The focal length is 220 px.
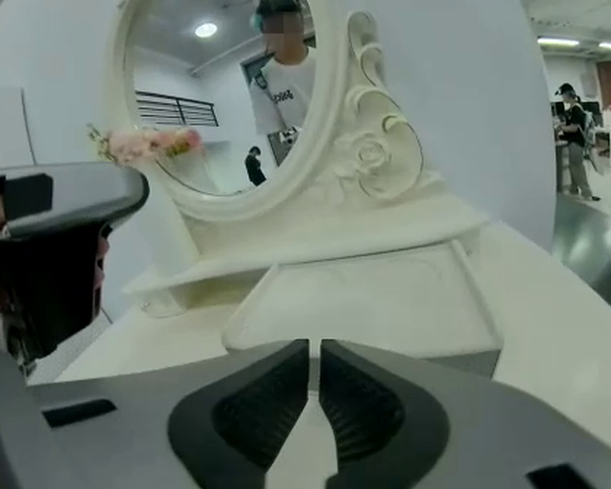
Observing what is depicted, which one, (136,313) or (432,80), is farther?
(136,313)

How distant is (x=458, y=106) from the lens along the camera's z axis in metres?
0.28

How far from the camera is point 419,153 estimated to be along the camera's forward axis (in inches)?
11.99

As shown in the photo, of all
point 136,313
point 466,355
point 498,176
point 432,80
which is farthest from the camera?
point 136,313

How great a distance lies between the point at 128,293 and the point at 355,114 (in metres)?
0.58

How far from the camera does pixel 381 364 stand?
77 mm

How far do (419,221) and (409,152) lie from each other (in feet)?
0.40

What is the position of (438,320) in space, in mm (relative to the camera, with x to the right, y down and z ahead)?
(102, 60, 148)

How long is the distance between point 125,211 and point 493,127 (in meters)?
0.51

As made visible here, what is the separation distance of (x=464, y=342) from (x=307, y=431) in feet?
0.57

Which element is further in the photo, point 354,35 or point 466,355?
point 354,35

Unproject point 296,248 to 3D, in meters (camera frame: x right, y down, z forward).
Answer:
(-0.015, 0.006, 0.340)

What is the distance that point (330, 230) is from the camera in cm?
36.9

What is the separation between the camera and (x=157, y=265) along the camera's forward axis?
40.9 cm

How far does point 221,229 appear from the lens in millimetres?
444

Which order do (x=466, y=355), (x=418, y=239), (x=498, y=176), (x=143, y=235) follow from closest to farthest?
(x=466, y=355), (x=418, y=239), (x=498, y=176), (x=143, y=235)

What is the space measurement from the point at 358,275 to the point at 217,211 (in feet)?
1.03

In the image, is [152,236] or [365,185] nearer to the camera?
[365,185]

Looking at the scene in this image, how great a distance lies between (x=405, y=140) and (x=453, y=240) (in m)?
0.18

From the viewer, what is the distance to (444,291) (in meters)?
0.17

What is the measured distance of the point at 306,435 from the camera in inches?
7.15

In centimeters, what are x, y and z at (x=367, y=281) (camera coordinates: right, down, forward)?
(6.5, 4.0, 22.5)

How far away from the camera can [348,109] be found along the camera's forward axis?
0.30m
